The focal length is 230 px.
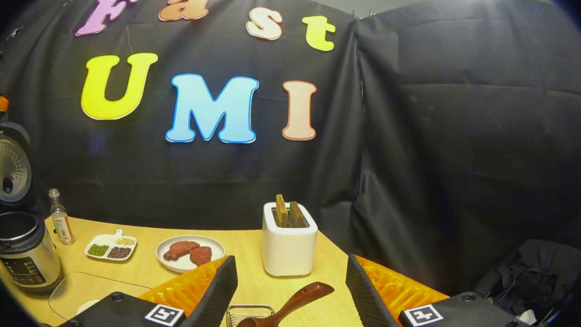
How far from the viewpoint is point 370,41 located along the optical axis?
3.326 feet

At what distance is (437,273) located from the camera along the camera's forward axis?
0.63m

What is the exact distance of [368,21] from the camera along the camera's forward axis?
102.3 cm

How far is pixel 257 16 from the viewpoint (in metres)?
0.87

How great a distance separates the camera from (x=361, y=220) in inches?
38.07

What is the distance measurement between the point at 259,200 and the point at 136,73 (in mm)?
811

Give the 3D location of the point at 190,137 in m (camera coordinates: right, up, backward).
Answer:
(-0.389, 0.117, -0.802)

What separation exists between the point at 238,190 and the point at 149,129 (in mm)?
465

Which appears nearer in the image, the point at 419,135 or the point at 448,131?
the point at 448,131

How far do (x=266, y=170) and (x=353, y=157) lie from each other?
430 millimetres

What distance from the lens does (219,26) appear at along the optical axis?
79.5 centimetres

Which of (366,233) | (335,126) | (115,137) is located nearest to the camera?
(115,137)

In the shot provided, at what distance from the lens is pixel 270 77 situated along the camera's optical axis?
93.1 cm

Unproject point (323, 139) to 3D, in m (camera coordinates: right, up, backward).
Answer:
(0.159, 0.133, -1.065)

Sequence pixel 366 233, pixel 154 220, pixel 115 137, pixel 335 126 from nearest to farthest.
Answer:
pixel 115 137 < pixel 154 220 < pixel 366 233 < pixel 335 126

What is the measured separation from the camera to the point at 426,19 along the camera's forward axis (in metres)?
0.69

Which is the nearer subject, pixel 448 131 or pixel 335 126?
pixel 448 131

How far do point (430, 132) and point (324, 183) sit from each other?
56.7 centimetres

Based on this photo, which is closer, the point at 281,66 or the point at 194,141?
the point at 194,141

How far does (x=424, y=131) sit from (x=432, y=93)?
0.621 feet

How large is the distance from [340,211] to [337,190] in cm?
12.0

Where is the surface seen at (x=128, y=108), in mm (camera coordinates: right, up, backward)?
(-618, 238, -656)

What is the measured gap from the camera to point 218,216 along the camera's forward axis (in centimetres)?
87.4
